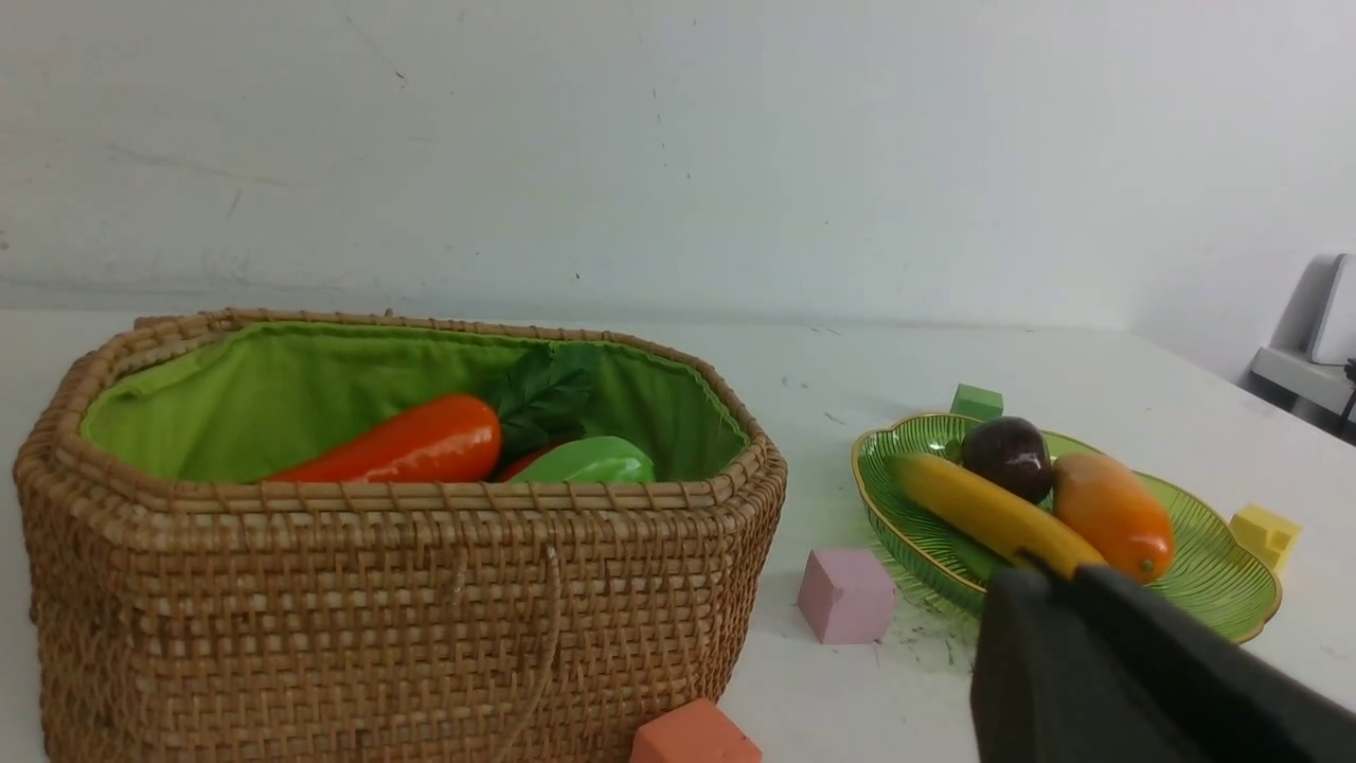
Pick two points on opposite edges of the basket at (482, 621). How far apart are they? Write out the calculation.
Physical span ≈ 24.6 cm
Opposite edges: (24, 536), (771, 536)
Span in pixels = 771 − 24 = 747 px
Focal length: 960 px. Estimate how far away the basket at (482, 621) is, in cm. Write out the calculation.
Depth = focal length × physical span ÷ span in pixels = 960 × 24.6 ÷ 747 = 31.6 cm
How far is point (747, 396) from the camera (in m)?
0.700
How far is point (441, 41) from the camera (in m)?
0.663
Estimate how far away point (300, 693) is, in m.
0.306
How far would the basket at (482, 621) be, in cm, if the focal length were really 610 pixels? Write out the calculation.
Depth = focal length × physical span ÷ span in pixels = 610 × 24.6 ÷ 747 = 20.1 cm
